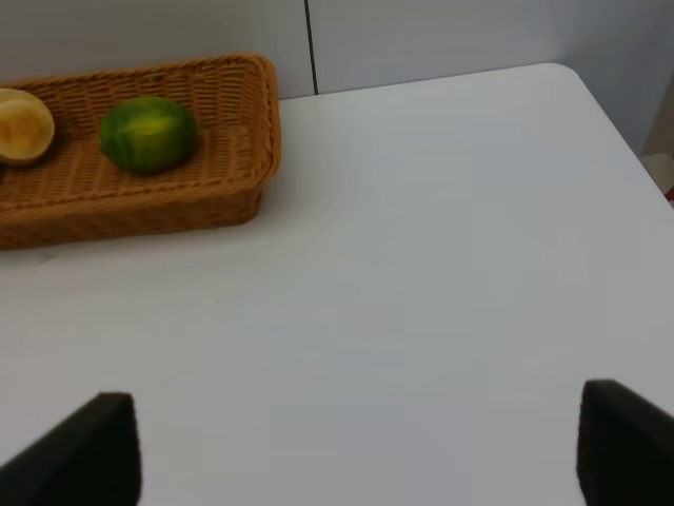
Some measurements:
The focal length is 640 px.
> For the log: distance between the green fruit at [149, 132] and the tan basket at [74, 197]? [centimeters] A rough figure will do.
9
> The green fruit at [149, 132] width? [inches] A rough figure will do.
3
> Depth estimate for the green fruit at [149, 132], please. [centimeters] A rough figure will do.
55
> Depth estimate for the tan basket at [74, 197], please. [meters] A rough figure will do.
0.50
